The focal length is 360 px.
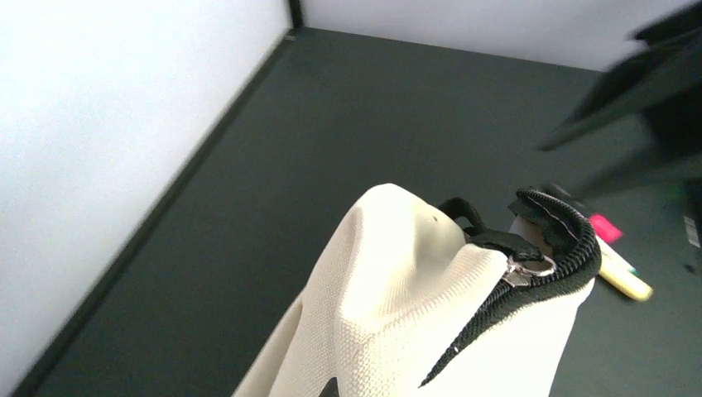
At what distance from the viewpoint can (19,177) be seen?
1.129 feet

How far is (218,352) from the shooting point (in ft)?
1.317

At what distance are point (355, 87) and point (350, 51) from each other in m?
0.111

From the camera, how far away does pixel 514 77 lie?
2.149ft

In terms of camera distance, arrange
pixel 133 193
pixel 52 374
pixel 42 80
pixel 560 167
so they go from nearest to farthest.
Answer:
pixel 42 80 < pixel 52 374 < pixel 133 193 < pixel 560 167

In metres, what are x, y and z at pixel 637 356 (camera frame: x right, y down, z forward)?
(0.307, 0.169, 0.386)

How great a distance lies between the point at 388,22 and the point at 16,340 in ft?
2.479

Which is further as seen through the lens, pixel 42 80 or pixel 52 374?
pixel 52 374

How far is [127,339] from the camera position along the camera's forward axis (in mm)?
412

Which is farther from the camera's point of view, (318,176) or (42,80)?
(318,176)

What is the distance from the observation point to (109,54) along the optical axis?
16.00 inches

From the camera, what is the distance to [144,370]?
0.393 meters

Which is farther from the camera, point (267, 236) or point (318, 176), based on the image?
point (318, 176)

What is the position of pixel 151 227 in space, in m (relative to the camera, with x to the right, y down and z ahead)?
(-0.282, 0.037, 0.497)

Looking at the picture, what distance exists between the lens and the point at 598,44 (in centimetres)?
63.9

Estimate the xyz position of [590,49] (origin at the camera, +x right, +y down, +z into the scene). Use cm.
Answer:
(43.1, -27.7, 64.9)

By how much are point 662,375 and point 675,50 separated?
1.175ft

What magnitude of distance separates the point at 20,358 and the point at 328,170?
1.373 ft

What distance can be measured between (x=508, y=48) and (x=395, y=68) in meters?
0.227

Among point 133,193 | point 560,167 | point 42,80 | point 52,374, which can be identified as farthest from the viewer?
point 560,167

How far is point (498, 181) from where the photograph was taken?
0.524 m

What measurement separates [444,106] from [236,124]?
1.164 feet

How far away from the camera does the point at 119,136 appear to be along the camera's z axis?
44.1 centimetres
